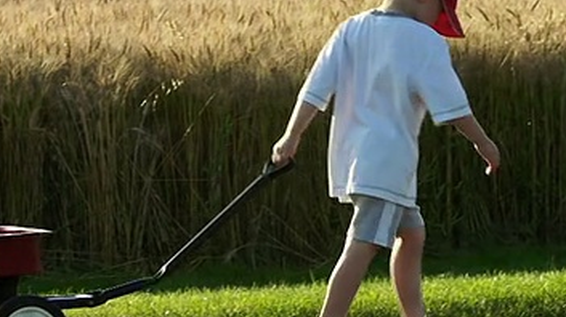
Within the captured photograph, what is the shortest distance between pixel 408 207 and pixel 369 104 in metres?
0.45

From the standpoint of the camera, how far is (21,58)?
2155 cm

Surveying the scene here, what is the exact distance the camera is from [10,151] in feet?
69.5

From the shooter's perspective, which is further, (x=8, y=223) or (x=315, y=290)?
(x=8, y=223)

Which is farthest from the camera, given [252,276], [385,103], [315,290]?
[252,276]

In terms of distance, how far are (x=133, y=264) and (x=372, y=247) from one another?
8.10 m

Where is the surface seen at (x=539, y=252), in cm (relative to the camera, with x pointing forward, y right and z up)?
(2238, 158, -58)

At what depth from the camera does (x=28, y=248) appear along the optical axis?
43.2 feet

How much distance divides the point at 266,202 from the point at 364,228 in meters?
8.32

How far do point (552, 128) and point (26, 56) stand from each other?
3.46 m

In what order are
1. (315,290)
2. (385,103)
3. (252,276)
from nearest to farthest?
(385,103), (315,290), (252,276)

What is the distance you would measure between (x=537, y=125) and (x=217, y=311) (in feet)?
24.9

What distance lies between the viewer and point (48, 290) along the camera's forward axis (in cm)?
2029

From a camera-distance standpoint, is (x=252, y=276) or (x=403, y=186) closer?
(x=403, y=186)

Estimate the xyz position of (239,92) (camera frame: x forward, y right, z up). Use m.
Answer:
(21.53, -0.26, 0.39)

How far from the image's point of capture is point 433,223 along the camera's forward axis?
22.3 metres

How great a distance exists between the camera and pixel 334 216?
71.3ft

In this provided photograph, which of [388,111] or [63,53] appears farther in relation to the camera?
[63,53]

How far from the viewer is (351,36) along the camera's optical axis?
13.3 metres

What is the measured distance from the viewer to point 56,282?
20771 mm

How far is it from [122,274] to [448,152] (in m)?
2.27

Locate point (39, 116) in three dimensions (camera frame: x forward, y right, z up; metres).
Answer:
(21.30, -1.42, 0.25)

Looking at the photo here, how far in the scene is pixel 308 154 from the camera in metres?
21.5
